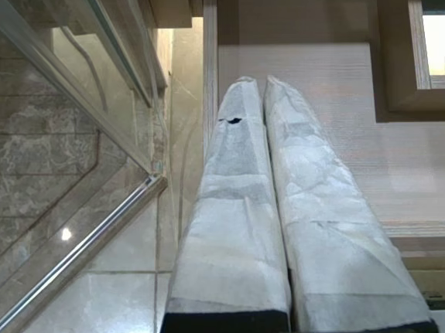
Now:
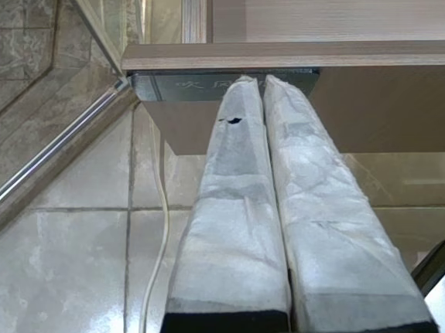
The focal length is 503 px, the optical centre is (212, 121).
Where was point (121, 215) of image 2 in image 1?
[150, 277]
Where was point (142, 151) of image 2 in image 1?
[165, 228]
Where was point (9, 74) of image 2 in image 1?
[65, 170]
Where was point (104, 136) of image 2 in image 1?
[137, 216]
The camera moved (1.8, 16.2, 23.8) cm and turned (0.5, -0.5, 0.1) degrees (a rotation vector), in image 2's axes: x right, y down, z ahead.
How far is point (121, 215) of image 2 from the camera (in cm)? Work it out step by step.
Match in image 1: (150, 277)
Lens distortion: small
Without the rotation = (150, 277) rotated by (-0.5, 0.5, -0.1) degrees = (155, 282)
Disparity in y = 282 - 215 = 67 px
Pixels from centre = 282 - 121 = 161 px
Depth = (focal length * move down - pixels from centre * move ahead) / disparity = (503 * 16.2 - 161 * 23.8) / 67 = (8148.6 - 3831.8) / 67 = 4316.8 / 67 = 64.4 cm
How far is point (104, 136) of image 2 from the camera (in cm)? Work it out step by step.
Match in image 1: (137, 216)
Lens distortion: small
Without the rotation = (137, 216) rotated by (-0.5, 0.5, -0.1) degrees = (142, 221)
Disparity in y = 221 - 136 = 85 px
Pixels from centre = 221 - 121 = 100 px
Depth = (focal length * move down - pixels from centre * move ahead) / disparity = (503 * 16.2 - 100 * 23.8) / 85 = (8148.6 - 2380) / 85 = 5768.6 / 85 = 67.9 cm
